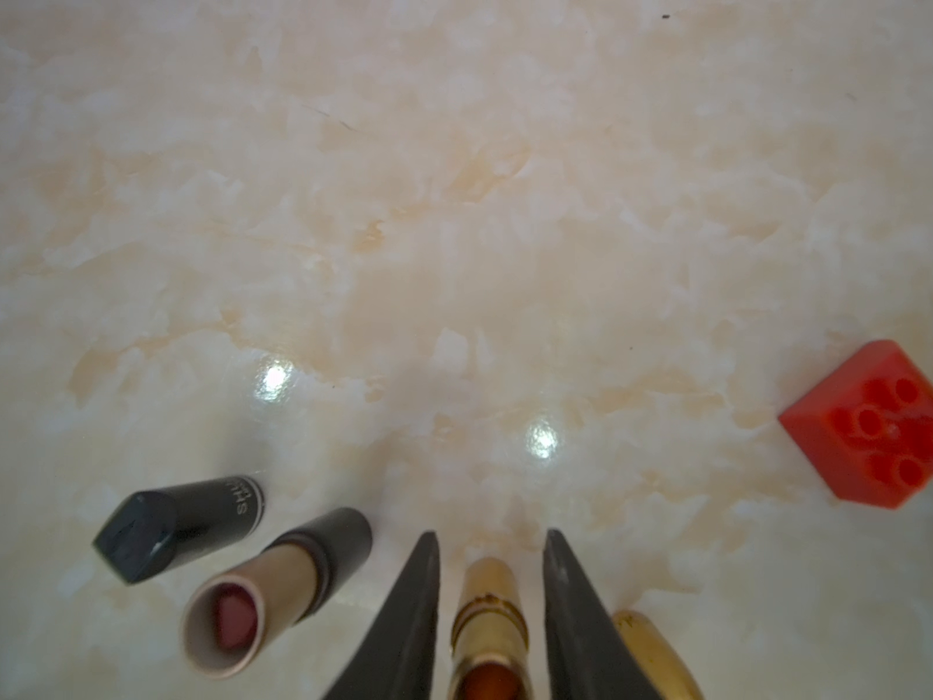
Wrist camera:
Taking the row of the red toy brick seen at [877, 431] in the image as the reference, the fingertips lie below it.
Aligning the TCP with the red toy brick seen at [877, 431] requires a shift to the right.
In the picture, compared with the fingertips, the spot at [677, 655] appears lower.
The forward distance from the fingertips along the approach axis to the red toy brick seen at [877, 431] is 1.3 inches.
